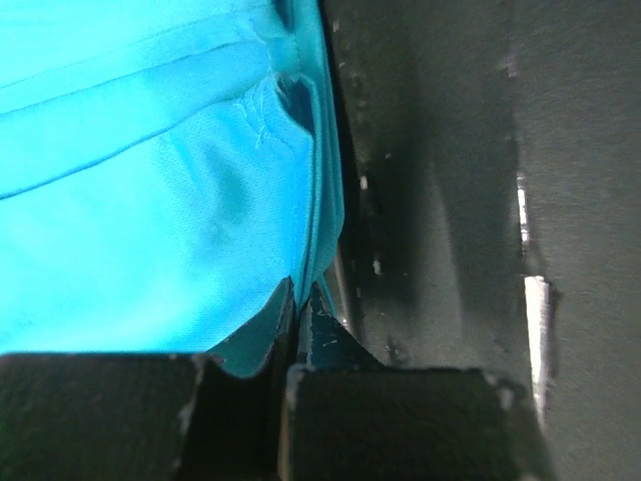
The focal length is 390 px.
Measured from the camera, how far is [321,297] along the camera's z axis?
124 mm

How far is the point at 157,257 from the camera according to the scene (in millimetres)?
175

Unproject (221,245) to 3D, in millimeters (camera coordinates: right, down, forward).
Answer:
(-41, 1, 164)

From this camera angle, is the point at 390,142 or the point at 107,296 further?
the point at 107,296

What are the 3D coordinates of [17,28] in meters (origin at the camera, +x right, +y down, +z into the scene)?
(-0.122, -0.087, 0.158)

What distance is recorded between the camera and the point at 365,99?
134 mm

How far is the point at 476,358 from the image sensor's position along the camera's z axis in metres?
0.15

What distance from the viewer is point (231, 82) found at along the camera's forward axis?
146 mm

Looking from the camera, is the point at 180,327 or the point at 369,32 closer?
the point at 369,32

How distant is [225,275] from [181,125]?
63mm

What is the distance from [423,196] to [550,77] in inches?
2.01

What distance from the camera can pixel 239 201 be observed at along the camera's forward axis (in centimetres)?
15.7

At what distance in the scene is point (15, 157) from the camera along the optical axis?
17.8cm

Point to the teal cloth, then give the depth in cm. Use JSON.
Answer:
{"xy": [150, 200], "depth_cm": 16.8}

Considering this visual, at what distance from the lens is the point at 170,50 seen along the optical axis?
0.485ft

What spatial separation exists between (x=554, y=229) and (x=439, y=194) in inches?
1.50

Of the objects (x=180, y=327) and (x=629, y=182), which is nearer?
(x=629, y=182)

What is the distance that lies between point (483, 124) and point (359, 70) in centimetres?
4.5
